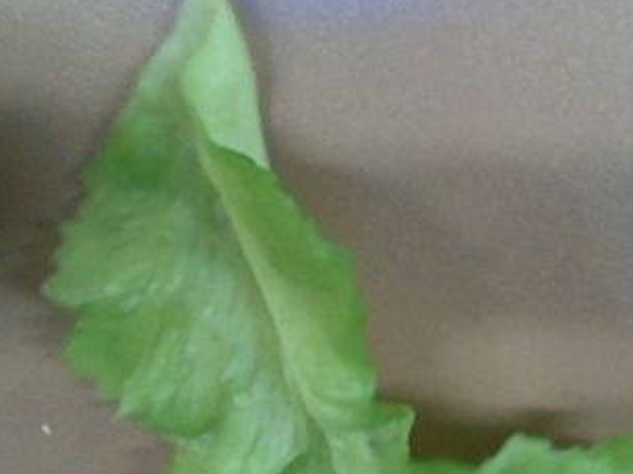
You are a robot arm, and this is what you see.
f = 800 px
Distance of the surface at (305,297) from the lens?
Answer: Approx. 128 millimetres
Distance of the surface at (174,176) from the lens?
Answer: Approx. 137 millimetres
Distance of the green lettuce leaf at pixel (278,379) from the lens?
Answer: Approx. 135 millimetres
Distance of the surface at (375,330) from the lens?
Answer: Approx. 148 millimetres
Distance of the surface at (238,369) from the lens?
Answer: Approx. 136 millimetres
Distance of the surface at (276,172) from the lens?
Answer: Approx. 143 millimetres
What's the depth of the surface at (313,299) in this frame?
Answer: Approx. 128 millimetres
